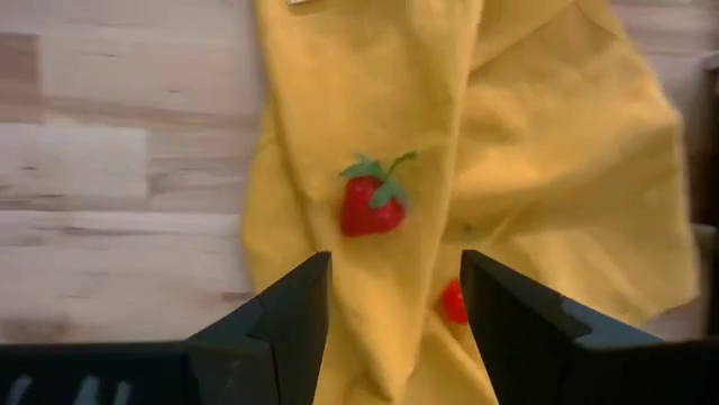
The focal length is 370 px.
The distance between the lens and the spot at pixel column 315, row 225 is 18.6 cm.
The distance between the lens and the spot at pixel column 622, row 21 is 22.0 cm.
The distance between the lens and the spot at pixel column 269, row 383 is 5.7 cm.
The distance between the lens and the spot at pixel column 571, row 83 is 21.1 cm.
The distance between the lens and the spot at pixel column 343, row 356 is 20.7 cm.
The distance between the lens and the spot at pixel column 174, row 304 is 20.0 cm.
